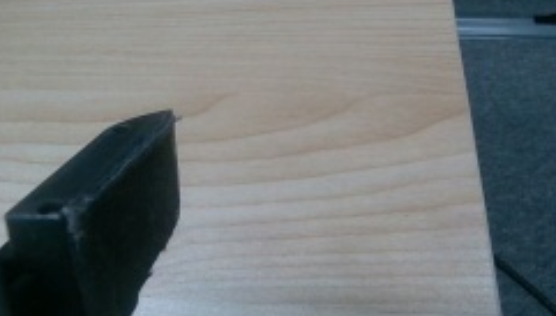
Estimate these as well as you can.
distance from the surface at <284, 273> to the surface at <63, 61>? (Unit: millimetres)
155mm.
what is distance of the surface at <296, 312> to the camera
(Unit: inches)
5.4in.
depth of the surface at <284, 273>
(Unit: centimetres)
14.6cm.
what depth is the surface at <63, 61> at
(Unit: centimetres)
23.5cm.
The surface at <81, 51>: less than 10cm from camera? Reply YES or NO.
NO.
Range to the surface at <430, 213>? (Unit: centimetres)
15.2cm.
